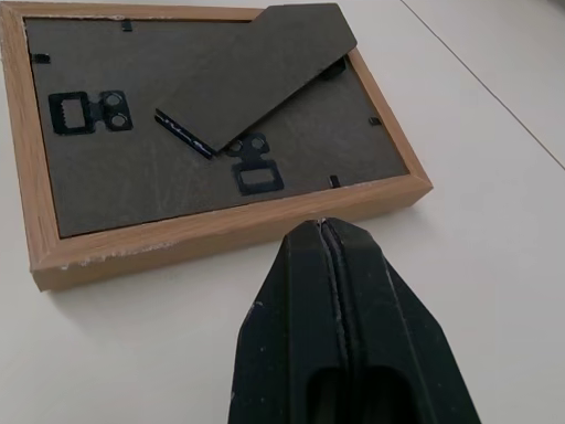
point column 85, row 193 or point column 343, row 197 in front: point column 85, row 193
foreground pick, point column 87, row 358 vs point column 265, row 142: point column 87, row 358
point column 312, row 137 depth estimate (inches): 7.8
